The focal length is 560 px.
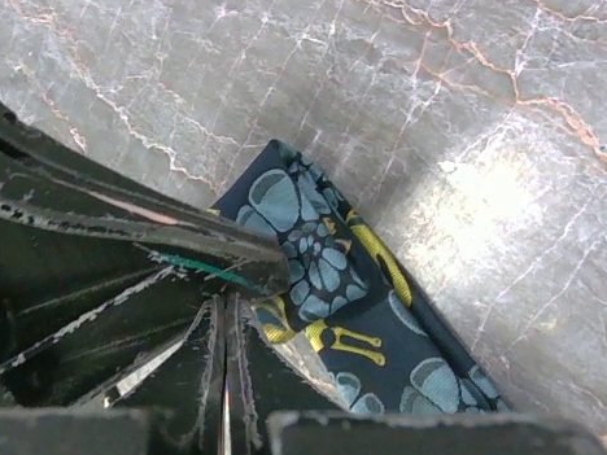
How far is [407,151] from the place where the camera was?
181 millimetres

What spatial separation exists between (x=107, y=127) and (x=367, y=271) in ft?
0.464

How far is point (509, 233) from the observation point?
6.54 inches

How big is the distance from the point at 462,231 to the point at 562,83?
4.7cm

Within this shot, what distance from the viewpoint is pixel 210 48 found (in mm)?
220

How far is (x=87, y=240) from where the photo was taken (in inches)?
4.91

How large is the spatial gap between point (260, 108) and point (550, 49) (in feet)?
0.308

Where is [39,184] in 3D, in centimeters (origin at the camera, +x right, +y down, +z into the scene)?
(-5.6, -0.9, 11.3)

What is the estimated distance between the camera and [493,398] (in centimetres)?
16.0

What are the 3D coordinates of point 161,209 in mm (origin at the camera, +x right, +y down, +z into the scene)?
(-36, -5, 137)

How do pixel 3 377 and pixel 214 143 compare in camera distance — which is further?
pixel 214 143

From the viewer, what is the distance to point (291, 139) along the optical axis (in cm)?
20.0

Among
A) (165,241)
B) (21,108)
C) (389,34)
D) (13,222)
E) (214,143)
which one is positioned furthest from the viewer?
(21,108)

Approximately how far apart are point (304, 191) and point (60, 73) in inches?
6.37

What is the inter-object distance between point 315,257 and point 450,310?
43 mm

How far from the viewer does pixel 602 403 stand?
153 millimetres

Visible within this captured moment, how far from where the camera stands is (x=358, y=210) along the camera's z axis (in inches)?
7.36

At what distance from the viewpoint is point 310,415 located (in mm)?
35

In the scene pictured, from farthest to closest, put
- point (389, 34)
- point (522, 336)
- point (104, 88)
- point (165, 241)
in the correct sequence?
1. point (104, 88)
2. point (389, 34)
3. point (522, 336)
4. point (165, 241)

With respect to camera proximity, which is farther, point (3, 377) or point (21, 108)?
point (21, 108)

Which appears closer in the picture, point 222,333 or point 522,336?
point 222,333

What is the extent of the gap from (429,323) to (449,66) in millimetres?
77

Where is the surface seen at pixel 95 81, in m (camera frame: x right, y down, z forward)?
(-0.096, -0.068, 0.250)
